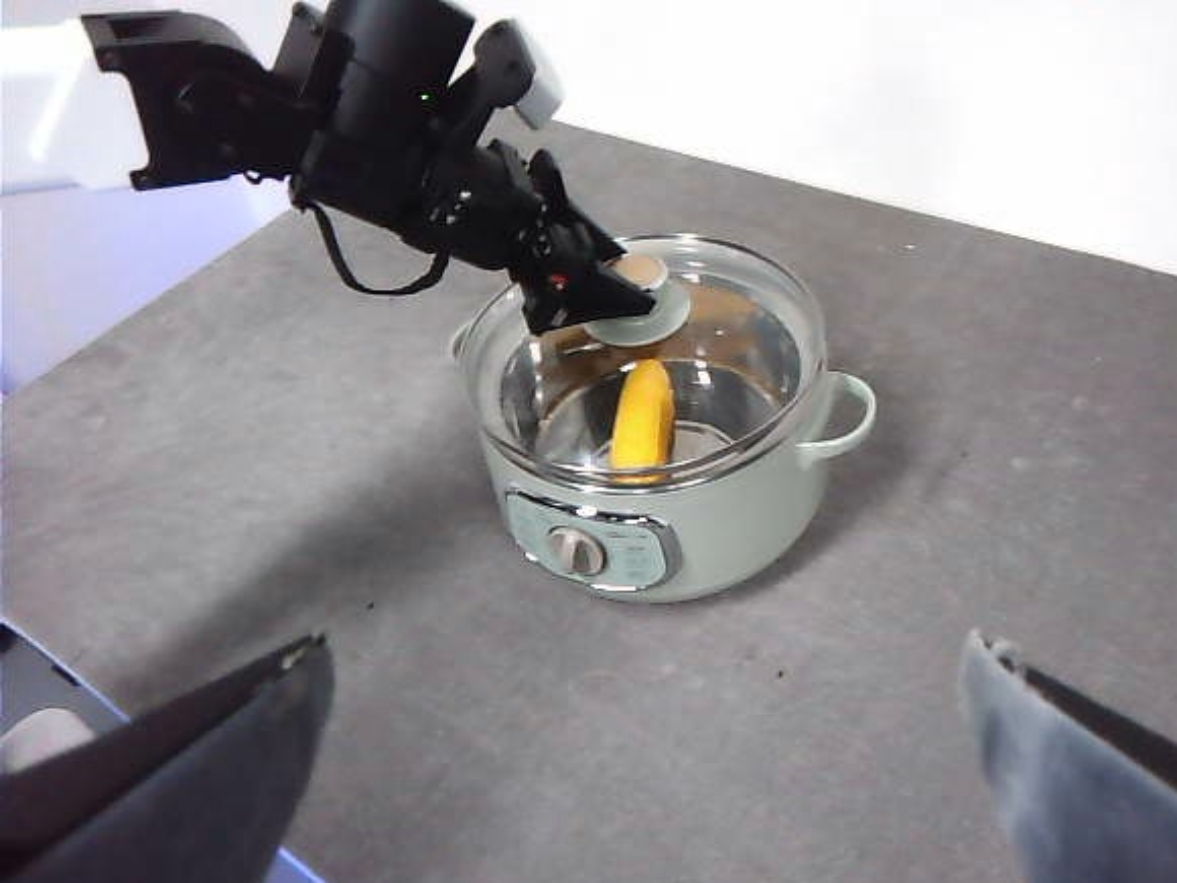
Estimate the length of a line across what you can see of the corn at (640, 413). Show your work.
Physical size ~ 4.2 cm
Endpoints: (617, 410), (675, 420)
Apparent size = sqrt((675 - 617)**2 + (420 - 410)**2) = 59 px
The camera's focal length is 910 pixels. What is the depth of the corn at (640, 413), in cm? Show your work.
Depth = focal length * physical size / apparent size = 910 * 4.2 / 59 = 64.8 cm
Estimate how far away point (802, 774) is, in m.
0.552
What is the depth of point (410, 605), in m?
0.660
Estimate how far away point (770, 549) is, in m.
0.602
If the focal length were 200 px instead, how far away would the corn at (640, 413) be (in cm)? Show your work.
Depth = focal length * physical size / apparent size = 200 * 4.2 / 59 = 14.2 cm
